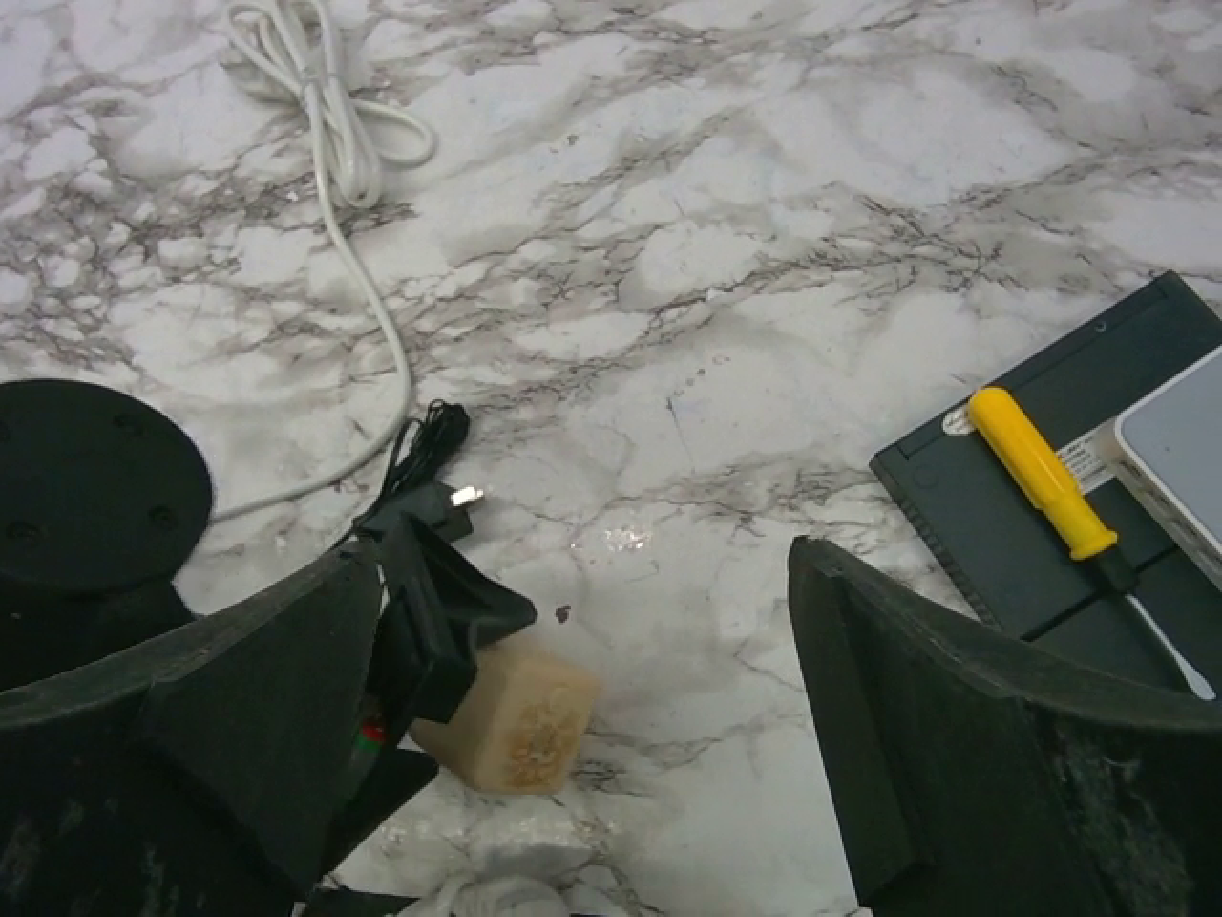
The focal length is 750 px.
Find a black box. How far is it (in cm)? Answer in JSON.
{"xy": [993, 516], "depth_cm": 33.0}
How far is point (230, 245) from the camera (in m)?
0.478
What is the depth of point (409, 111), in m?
0.473
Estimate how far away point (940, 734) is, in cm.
9.2
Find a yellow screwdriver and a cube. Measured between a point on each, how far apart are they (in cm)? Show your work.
Yellow screwdriver: pixel (1041, 469), depth: about 31.3 cm
Cube: pixel (512, 717), depth: about 30.6 cm
Gap across the image: about 24.4 cm
Depth gap = 31.3 - 30.6 = 0.7 cm
Straight-line distance = sqrt(gap across the image^2 + depth gap^2) = sqrt(24.4^2 + 0.7^2) = 24.4 cm
